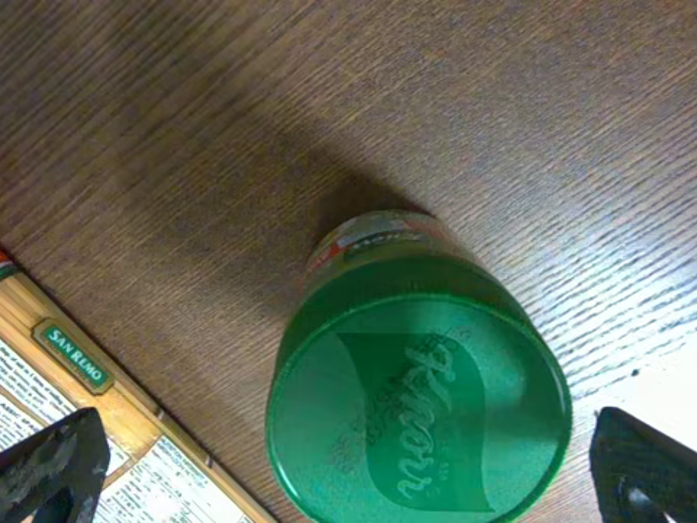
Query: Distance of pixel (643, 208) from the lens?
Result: 16.9 cm
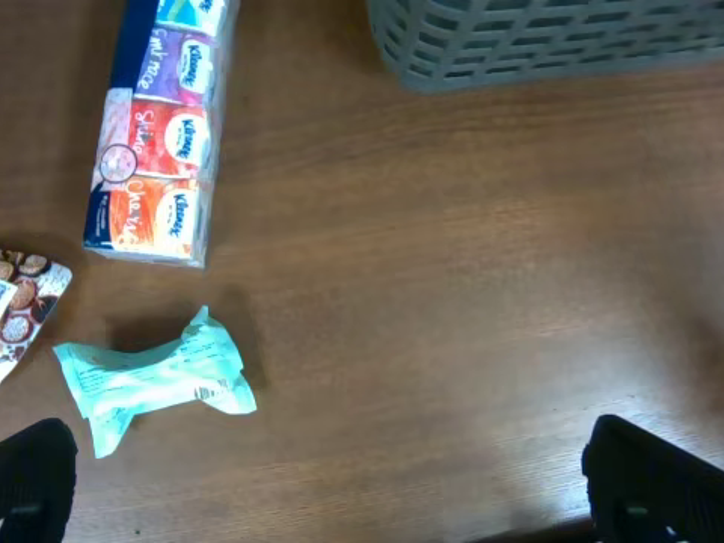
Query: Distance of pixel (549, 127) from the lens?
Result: 41.6 cm
